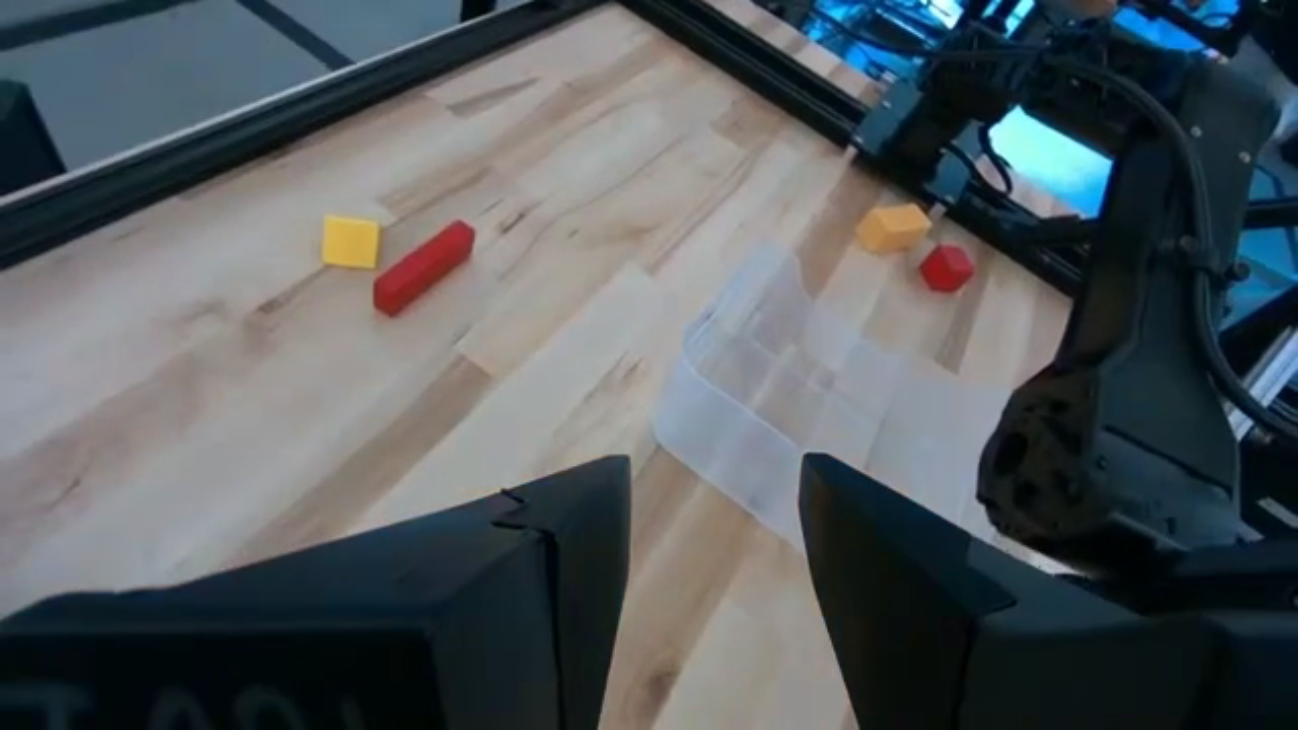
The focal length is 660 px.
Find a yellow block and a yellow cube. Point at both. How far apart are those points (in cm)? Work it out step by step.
Yellow block: at (895, 226), depth ≈ 58.3 cm
Yellow cube: at (349, 250), depth ≈ 40.1 cm
Difference across the image ≈ 40.4 cm
Depth difference = 58.3 - 40.1 = 18.2 cm
Distance = sqrt(difference across the image^2 + depth difference^2) = sqrt(40.4^2 + 18.2^2) = 44.3 cm
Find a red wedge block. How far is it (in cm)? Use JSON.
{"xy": [443, 252], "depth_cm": 40.6}
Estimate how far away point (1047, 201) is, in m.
0.755
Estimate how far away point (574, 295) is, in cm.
45.0
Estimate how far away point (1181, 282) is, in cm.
25.2
